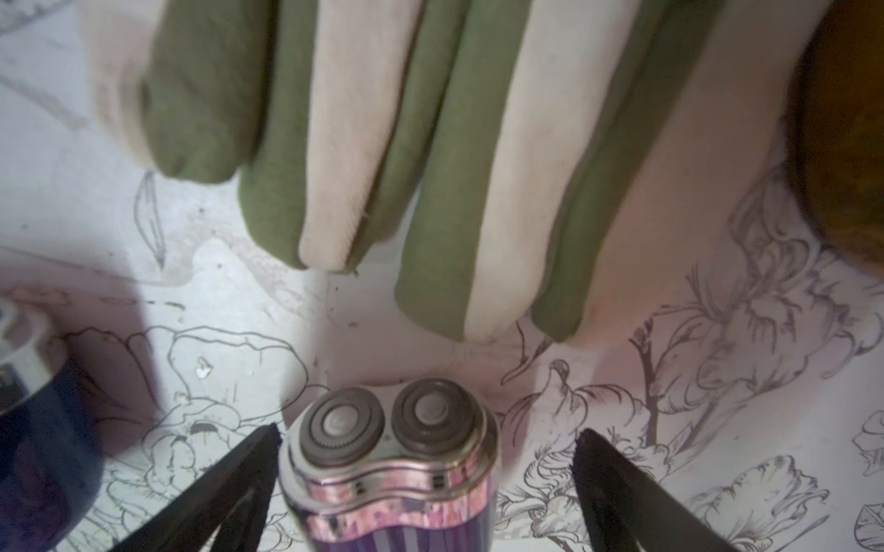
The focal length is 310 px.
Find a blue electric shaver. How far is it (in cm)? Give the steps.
Position in the image: (390, 459)
Edges: (278, 464), (497, 464)
Size in pixels = 497 - 278 = 219 px
True size ≈ 5.2 cm
Distance = focal length * true size / size in pixels = 310 * 5.2 / 219 = 7.4 cm
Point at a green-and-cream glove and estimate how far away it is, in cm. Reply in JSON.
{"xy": [334, 143], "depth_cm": 5.6}
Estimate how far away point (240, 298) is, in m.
0.082
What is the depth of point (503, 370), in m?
0.098
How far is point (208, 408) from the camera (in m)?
0.097
